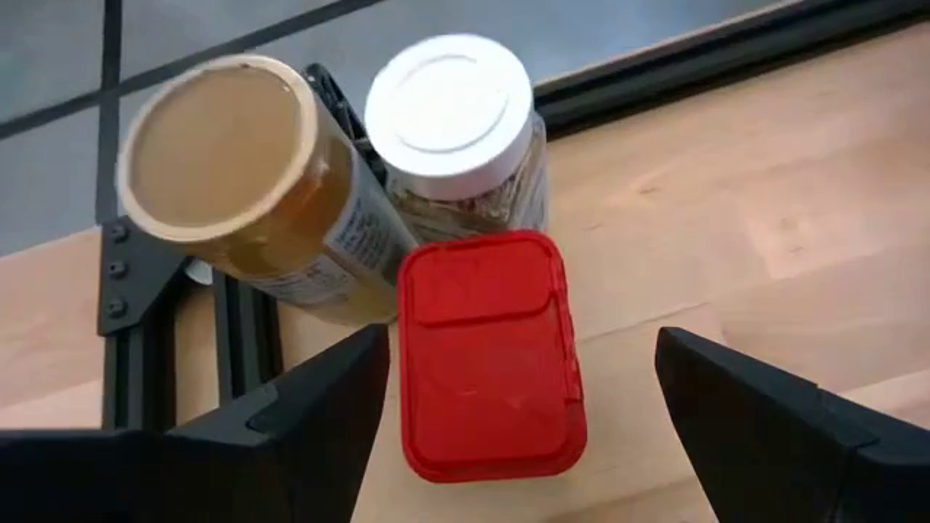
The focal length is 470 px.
The lateral move that lines the hand up with the tan-topped jar @ (239, 173) is 71 millimeters left.
Relative to where the jaws point in the wrist view, the tan-topped jar @ (239, 173) is 36 millimeters up.
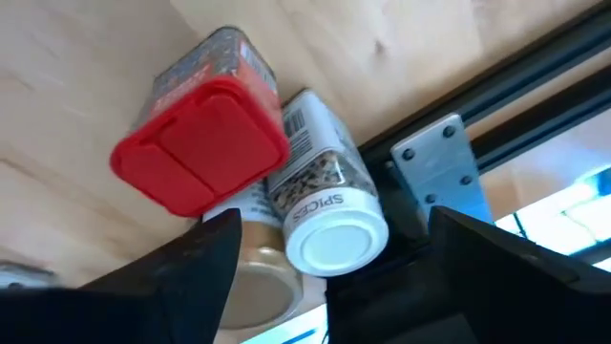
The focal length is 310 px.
The lateral move that lines the hand up with the red blocky jar @ (200, 143) is 51 millimeters left.
Relative to where the jaws point in the wrist view, the black frame rail @ (496, 105) is 25 millimeters up.
